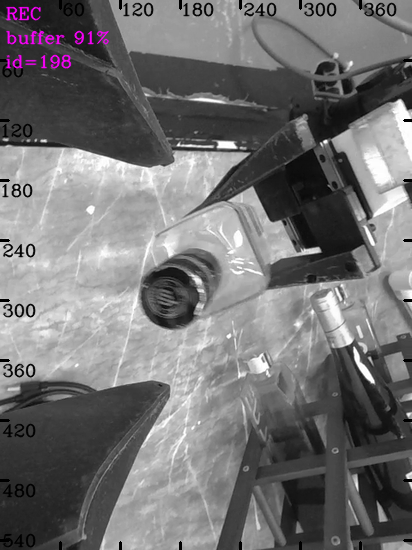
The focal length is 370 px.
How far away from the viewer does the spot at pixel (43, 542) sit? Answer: ~54mm
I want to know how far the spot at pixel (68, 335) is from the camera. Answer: ~426mm
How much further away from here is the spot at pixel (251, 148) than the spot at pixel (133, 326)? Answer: ~85mm
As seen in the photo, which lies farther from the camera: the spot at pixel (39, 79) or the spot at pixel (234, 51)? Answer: the spot at pixel (234, 51)
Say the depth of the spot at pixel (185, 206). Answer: ~496mm
